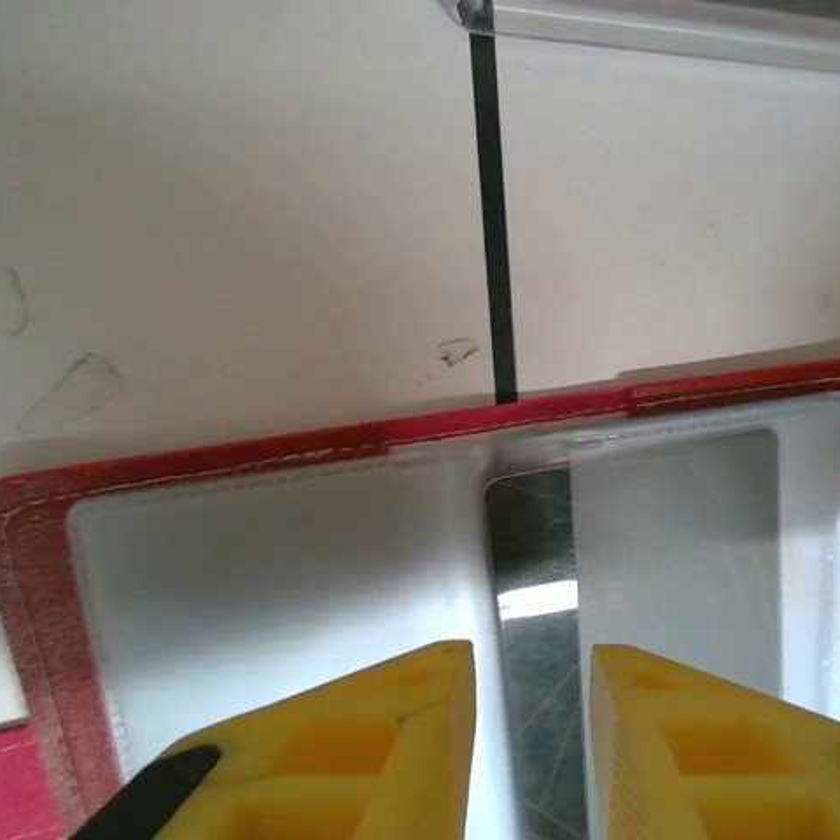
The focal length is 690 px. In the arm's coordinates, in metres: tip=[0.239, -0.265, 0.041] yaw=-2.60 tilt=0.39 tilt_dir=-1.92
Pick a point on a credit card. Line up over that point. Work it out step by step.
Credit card: at (529, 543)
Going straight down, the gripper lands at: (484, 595)
Offset right in the image ≈ 0.008 m
Offset up in the image ≈ 0.008 m
Image right, in the arm's axes = (cos(yaw), sin(yaw)) = (cos(-2.60), sin(-2.60)) = (-0.857, -0.516)
Image up, in the arm's axes = (-sin(yaw), cos(yaw)) = (0.516, -0.857)
Move = offset right · image right + offset up · image up = 0.008 · (-0.857, -0.516) + 0.008 · (0.516, -0.857) = (-0.003, -0.011) m
New position = tip + move = (0.239, -0.265) + (-0.003, -0.011) = (0.236, -0.276) m
Length of the move = √((-0.003)² + (-0.011)²) = 0.011 m
Lined up before the move (within 0.02 m)? 0.011 < 0.02, so yes
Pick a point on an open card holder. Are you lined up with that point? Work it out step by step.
Open card holder: at (753, 378)
Going straight down, the gripper lands at: (484, 595)
Offset right in the image ≈ 0.054 m
Offset up in the image ≈ 0.034 m
Image right, in the arm's axes = (cos(yaw), sin(yaw)) = (cos(-2.60), sin(-2.60)) = (-0.857, -0.516)
Image up, in the arm's axes = (-sin(yaw), cos(yaw)) = (0.516, -0.857)
Move = offset right · image right + offset up · image up = 0.054 · (-0.857, -0.516) + 0.034 · (0.516, -0.857) = (-0.029, -0.057) m
New position = tip + move = (0.239, -0.265) + (-0.029, -0.057) = (0.210, -0.322) m
Length of the move = √((-0.029)² + (-0.057)²) = 0.064 m
Lined up (within 0.02 m)? 0.064 ≥ 0.02, so no
